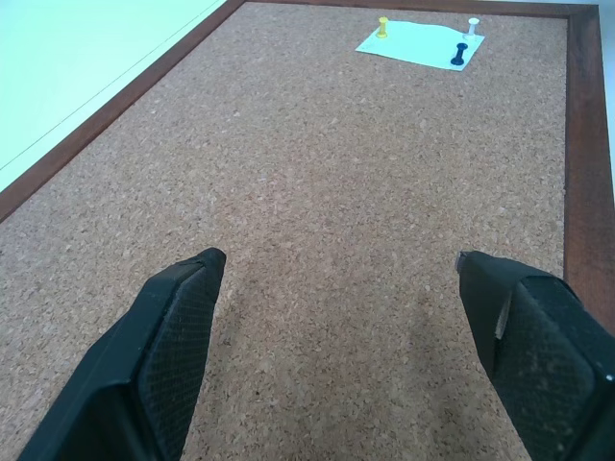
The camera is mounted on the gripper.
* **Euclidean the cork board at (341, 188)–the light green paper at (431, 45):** 149 mm
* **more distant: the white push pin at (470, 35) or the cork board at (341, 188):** the white push pin
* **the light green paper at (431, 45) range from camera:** 258 mm
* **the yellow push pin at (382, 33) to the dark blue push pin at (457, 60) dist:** 63 mm
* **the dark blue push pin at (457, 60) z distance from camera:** 240 mm
